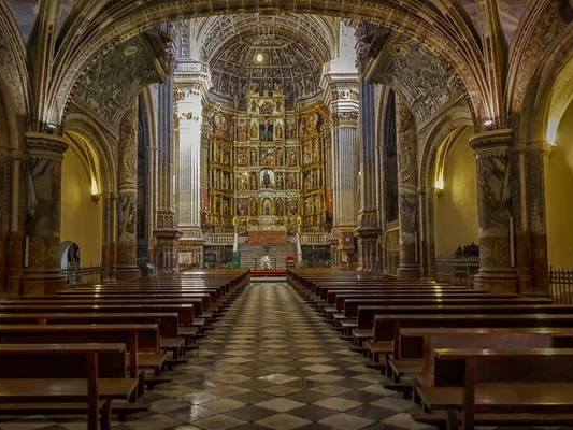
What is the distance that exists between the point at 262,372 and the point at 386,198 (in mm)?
15688

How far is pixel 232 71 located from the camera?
4062 centimetres

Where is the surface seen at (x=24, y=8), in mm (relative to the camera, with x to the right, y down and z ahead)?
(-5294, -4176, 10601)

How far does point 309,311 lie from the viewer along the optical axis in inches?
463

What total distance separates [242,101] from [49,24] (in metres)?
31.7

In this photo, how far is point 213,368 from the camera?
576 centimetres

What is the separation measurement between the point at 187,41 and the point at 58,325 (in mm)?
29967

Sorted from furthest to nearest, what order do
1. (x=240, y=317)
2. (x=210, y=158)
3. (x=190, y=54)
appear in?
(x=210, y=158) → (x=190, y=54) → (x=240, y=317)

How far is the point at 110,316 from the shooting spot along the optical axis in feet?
16.4

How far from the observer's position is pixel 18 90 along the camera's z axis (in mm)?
10374

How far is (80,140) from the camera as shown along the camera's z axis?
16.1 m

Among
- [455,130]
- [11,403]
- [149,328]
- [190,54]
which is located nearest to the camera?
[11,403]

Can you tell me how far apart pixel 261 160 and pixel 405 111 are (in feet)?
82.3

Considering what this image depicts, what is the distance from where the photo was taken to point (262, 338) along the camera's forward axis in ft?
25.8

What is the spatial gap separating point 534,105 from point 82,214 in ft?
43.4

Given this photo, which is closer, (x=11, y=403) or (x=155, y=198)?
(x=11, y=403)

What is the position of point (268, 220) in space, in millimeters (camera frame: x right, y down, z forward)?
(-1416, 456, 41008)

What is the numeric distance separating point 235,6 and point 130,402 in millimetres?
10799

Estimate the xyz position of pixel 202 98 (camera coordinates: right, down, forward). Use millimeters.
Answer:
(-5518, -7669, 34862)

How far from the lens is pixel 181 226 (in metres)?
31.7

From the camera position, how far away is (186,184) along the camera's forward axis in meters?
32.4

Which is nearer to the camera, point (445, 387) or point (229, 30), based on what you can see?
point (445, 387)

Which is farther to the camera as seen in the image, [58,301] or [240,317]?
[240,317]
